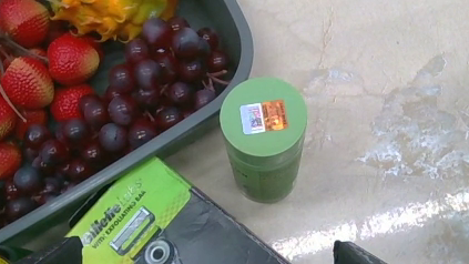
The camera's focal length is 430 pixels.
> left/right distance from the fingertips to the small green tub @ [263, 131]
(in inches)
right: 1
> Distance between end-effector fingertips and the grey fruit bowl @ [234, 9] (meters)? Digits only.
0.22
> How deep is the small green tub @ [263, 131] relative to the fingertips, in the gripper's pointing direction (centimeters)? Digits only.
10
